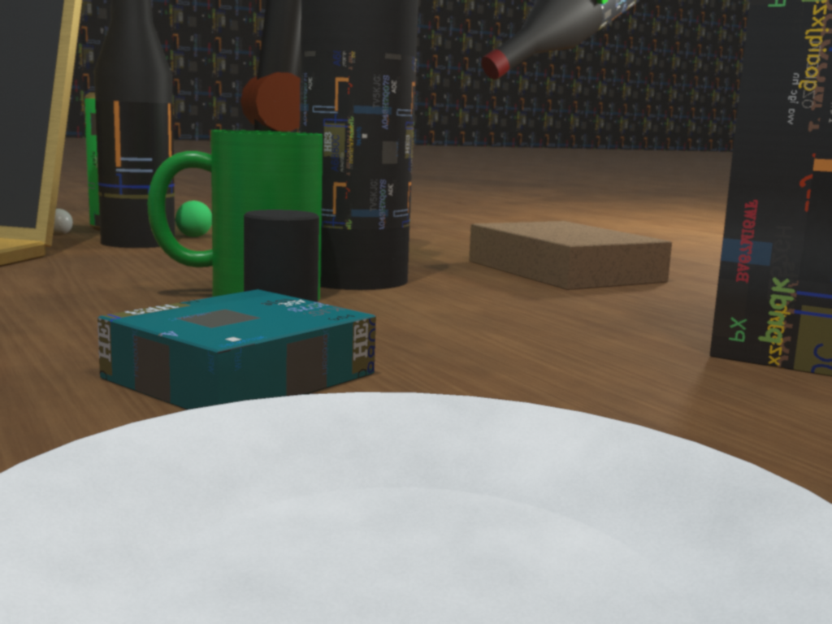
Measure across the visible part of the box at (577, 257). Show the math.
Actual size ~ 15.4 cm
Edge pixels: (470, 237), (668, 274)
Size in the image = sqrt((668 - 470)**2 + (274 - 237)**2) = 201 px
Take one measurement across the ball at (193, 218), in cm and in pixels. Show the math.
Actual size ~ 3.1 cm
Edge pixels: (193, 201), (193, 236)
Size in the image = 236 - 201 = 35 px
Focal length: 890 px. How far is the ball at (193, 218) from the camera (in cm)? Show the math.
Distance = focal length * actual size / size in the image = 890 * 3.1 / 35 = 78.8 cm
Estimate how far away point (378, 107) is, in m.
0.56
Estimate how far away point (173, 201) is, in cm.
73.6
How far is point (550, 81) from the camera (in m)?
3.93
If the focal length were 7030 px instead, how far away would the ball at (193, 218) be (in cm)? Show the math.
Distance = focal length * actual size / size in the image = 7030 * 3.1 / 35 = 622.7 cm
